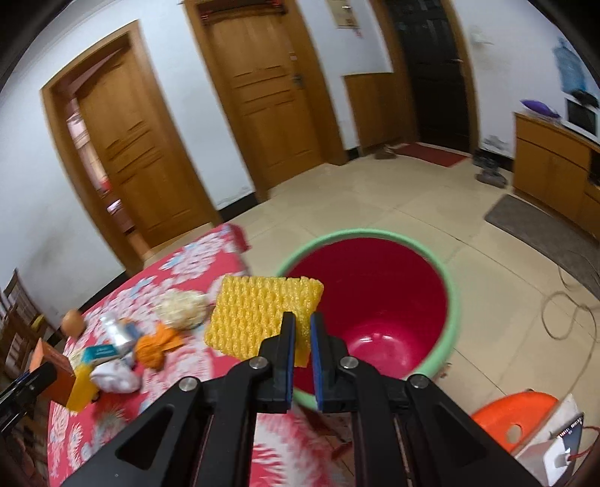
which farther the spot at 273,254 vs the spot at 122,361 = spot at 273,254
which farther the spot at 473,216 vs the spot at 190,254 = spot at 473,216
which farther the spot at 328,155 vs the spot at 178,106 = spot at 328,155
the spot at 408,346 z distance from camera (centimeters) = 38.1
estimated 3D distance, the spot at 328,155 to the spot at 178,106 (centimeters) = 152.4
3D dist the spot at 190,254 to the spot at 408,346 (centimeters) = 45.6
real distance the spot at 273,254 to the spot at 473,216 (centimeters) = 119.6
